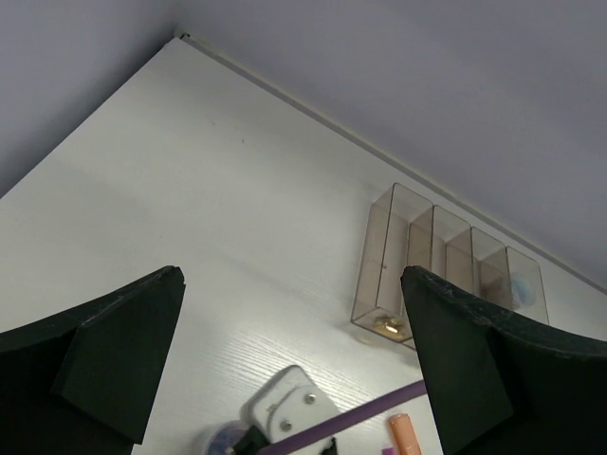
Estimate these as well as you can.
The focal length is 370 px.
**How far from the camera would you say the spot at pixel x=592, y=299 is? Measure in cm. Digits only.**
77.6

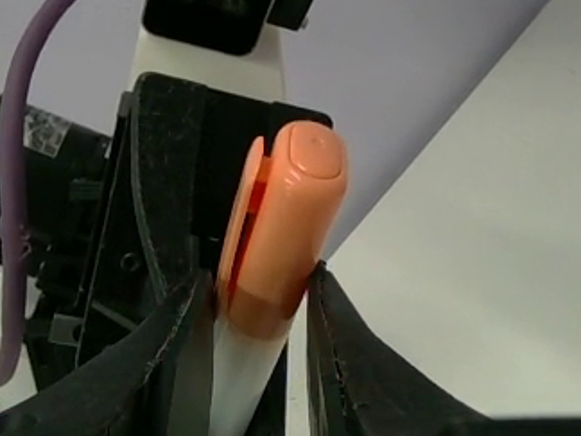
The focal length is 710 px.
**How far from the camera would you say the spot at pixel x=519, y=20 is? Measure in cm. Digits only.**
82.9

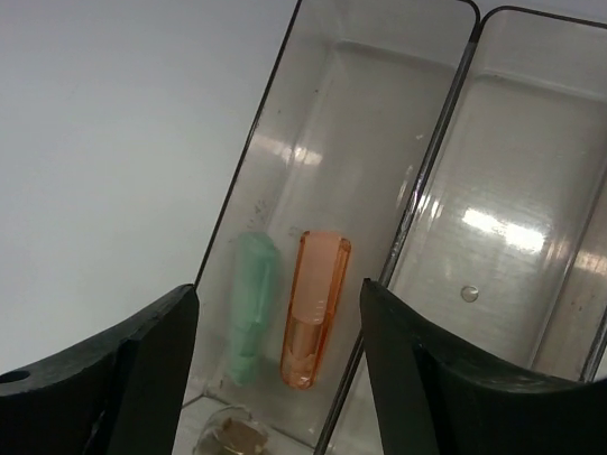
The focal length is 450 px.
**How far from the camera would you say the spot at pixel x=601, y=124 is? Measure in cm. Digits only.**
21.7

